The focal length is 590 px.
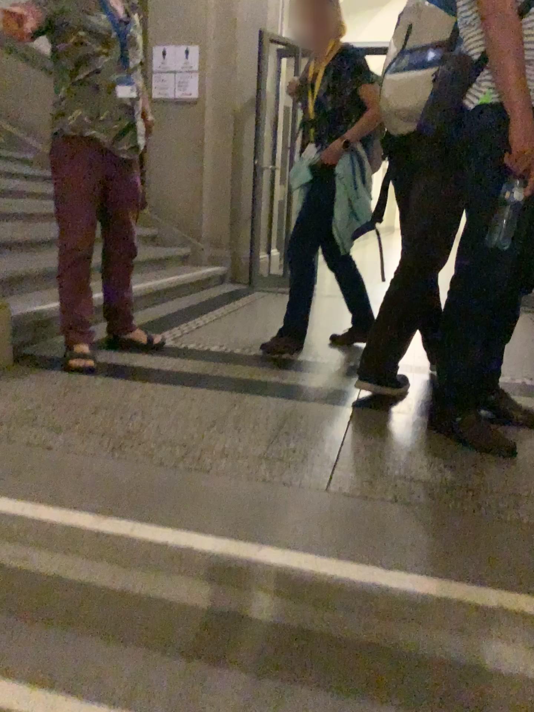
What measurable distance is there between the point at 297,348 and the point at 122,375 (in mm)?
915

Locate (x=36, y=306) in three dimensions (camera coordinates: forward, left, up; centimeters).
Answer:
(306, 118, 22)

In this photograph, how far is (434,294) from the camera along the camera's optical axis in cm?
208

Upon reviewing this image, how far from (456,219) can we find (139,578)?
1584 millimetres

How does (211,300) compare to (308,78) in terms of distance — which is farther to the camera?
(211,300)

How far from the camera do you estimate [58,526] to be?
1.27 meters

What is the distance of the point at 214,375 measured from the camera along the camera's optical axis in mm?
2371

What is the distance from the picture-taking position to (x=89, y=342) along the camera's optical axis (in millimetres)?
2510

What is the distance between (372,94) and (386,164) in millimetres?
309

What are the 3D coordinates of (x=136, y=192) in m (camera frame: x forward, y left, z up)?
(2.71, 0.59, 0.71)

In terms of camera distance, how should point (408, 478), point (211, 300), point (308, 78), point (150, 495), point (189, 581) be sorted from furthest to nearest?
point (211, 300)
point (308, 78)
point (408, 478)
point (150, 495)
point (189, 581)

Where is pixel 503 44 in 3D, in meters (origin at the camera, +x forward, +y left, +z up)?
(1.47, -0.59, 0.75)

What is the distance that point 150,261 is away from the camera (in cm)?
487

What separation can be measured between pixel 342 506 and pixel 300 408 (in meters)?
0.68

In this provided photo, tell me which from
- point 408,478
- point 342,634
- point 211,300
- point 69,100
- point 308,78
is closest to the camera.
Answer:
point 342,634

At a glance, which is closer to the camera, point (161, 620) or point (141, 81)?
point (161, 620)

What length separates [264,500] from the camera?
1.38 m

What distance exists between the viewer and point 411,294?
2.14 metres

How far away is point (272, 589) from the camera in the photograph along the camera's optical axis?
3.83ft

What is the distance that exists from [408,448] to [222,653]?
85 cm

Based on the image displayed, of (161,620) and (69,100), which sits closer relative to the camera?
(161,620)

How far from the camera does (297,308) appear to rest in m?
2.91

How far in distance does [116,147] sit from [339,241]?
1110mm
